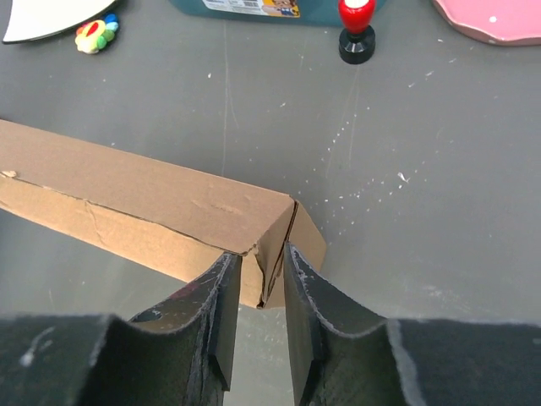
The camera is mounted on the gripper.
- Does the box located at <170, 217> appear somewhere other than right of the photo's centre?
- Yes.
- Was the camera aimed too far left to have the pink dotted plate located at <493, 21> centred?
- Yes.
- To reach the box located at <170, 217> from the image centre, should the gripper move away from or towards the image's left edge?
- Towards.
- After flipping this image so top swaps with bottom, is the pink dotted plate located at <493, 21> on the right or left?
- Right.
